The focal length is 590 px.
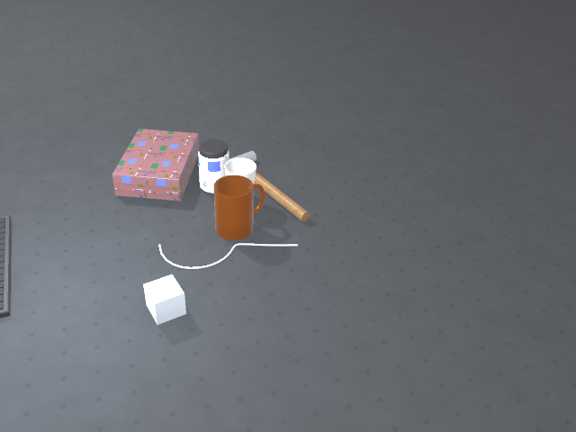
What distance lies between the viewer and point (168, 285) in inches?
42.13

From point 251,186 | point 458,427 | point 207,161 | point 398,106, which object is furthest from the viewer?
point 398,106

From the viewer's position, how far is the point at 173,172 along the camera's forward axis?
135.9 cm

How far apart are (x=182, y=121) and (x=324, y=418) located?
3.324 ft

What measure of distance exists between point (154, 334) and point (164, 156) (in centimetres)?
51.1

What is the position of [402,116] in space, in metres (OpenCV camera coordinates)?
(0.340, -0.295, 1.757)

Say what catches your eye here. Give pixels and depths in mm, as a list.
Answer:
- box (157, 165): 1380 mm
- jar (211, 163): 1344 mm

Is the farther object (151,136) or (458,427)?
(151,136)

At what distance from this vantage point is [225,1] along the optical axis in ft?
8.32

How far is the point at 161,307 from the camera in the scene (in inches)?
41.24

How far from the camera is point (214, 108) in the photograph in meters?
1.75

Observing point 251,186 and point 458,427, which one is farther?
point 251,186

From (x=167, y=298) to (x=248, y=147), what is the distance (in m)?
0.64

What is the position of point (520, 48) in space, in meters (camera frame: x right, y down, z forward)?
(0.873, -0.631, 2.235)

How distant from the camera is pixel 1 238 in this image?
3.985 ft

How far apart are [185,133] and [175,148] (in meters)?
0.07

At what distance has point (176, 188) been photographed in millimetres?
1350

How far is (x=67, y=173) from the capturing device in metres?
1.44
